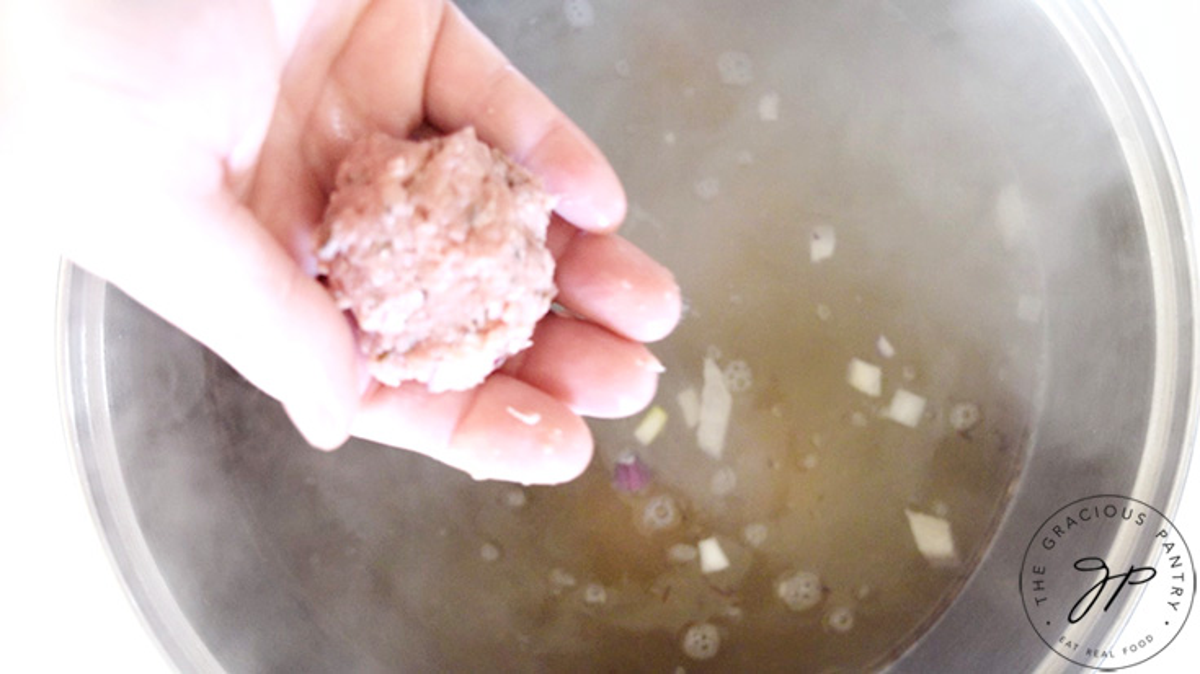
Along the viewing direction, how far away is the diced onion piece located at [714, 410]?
The distance from the camera to the diced onion piece located at [714, 410] is 24.5 centimeters.

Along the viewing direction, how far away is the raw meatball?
The distance from the camera to the raw meatball is 17.5 centimeters.

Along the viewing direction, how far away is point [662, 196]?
The distance from the camera to point [662, 196] is 25.0 centimeters.

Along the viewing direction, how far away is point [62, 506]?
The distance from the camera to point [62, 506] is 22.1 centimeters.

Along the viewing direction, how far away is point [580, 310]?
The distance from the camera to point [580, 310] is 21.5 centimeters.

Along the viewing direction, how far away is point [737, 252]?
The distance from the camera to point [737, 252] is 24.9 centimeters.

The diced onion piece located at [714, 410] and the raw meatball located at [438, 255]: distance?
The raw meatball located at [438, 255] lies at a distance from the diced onion piece located at [714, 410] of about 9.3 centimeters.

